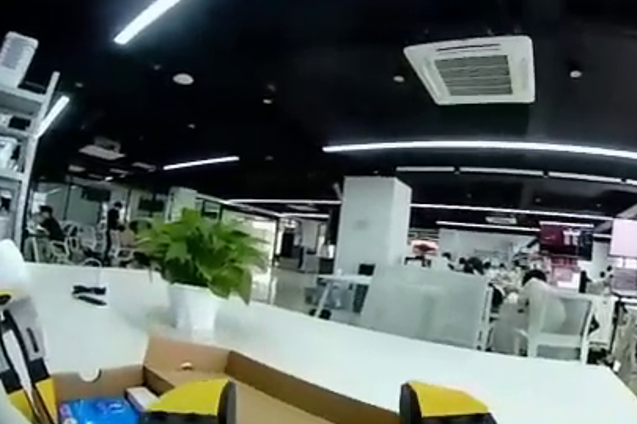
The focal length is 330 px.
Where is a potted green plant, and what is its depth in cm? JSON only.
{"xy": [205, 256], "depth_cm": 82.9}
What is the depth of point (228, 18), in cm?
217.8
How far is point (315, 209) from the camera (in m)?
5.231
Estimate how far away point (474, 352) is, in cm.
89.4
